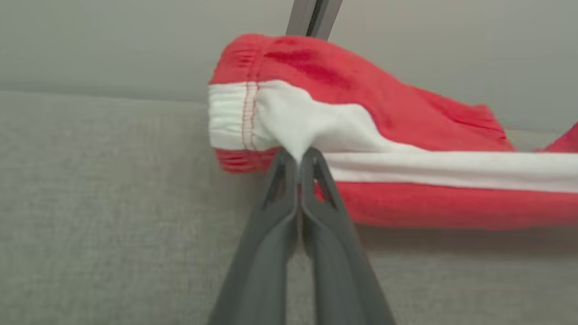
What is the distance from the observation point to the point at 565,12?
16.71 inches

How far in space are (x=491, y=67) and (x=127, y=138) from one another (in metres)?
0.52

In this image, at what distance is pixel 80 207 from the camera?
16.9 centimetres

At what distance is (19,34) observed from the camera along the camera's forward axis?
0.43 meters

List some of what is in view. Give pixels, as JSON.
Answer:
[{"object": "gathered hem", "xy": [238, 103]}]

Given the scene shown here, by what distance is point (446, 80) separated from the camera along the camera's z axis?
51.6 cm

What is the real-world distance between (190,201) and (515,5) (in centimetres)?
48.8

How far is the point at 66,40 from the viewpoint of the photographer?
0.45 metres

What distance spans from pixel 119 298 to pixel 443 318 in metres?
0.15

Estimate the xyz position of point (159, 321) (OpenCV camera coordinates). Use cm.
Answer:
(-5.2, 6.3, 14.0)

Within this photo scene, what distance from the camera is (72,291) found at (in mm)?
142

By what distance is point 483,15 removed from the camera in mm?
430

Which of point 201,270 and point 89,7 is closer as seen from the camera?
point 201,270

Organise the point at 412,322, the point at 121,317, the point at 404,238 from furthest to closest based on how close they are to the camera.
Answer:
the point at 404,238 > the point at 412,322 > the point at 121,317

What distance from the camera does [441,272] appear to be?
0.18 meters

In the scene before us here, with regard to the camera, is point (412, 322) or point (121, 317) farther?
point (412, 322)

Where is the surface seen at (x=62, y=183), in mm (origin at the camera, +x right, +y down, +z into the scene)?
(-116, 11, 177)

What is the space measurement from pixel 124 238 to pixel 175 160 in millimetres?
56
